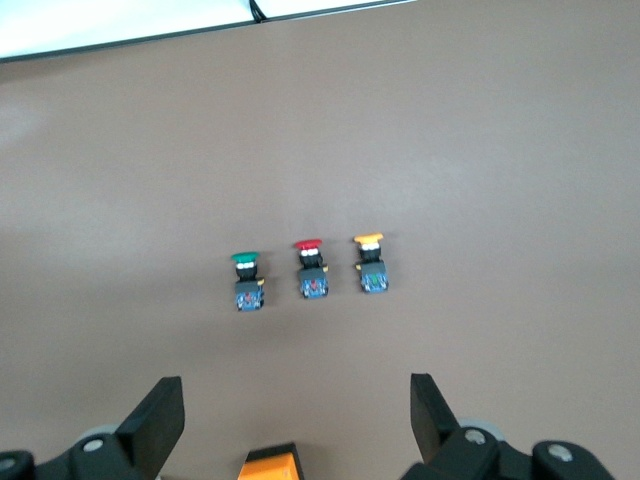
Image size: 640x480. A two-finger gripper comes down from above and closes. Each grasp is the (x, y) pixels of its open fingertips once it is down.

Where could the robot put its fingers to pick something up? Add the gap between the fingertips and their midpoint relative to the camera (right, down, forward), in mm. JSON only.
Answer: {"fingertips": [[232, 282], [271, 278]], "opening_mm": 57, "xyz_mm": [-100, 55, 546]}

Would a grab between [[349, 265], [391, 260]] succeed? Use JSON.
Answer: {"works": true}

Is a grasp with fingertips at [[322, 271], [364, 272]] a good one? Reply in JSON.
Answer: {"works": false, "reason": "finger_hits_object"}

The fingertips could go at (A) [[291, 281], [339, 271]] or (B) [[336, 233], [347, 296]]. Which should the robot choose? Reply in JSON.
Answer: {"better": "A", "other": "misses"}

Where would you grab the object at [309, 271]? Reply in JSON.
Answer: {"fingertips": [[293, 269], [335, 265]]}

